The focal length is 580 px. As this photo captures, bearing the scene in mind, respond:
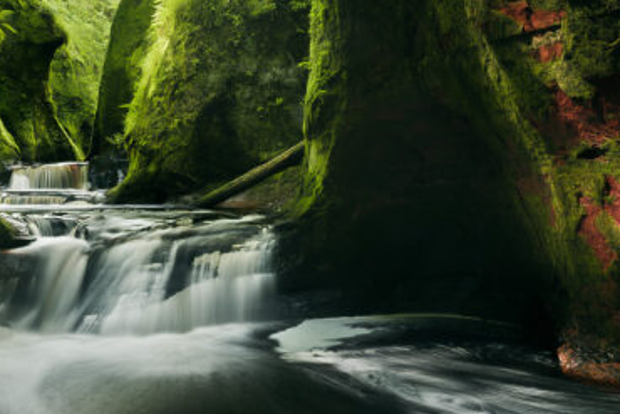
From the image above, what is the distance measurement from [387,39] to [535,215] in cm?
207

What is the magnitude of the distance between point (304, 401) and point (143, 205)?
6.90m

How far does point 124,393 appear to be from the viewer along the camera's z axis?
4.04m

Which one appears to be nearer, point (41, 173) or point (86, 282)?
point (86, 282)

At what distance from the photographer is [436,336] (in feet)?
18.3

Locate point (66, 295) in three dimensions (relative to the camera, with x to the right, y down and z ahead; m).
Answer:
(-2.47, 0.88, 5.80)

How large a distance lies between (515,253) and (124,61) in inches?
456

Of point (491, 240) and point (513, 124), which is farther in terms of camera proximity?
point (491, 240)

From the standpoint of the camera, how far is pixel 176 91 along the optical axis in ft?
34.1

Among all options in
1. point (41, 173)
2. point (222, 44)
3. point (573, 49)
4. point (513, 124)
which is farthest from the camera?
point (41, 173)

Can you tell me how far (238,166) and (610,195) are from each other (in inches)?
270

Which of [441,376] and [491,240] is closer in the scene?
[441,376]

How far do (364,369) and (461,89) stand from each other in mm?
2506

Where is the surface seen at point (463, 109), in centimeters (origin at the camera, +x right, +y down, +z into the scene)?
(136, -90, 536)

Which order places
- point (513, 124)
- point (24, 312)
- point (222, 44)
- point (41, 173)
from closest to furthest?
point (513, 124)
point (24, 312)
point (222, 44)
point (41, 173)

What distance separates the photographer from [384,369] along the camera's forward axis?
4750 millimetres

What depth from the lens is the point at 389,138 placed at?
6.02 m

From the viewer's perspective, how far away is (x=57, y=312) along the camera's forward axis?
5.65 metres

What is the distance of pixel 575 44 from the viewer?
3.84m

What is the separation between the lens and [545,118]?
4.21m

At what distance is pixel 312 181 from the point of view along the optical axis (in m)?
6.63

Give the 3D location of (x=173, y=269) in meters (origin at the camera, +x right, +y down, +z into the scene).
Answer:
(-1.47, 0.64, 6.19)

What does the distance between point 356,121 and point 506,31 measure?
6.81 feet
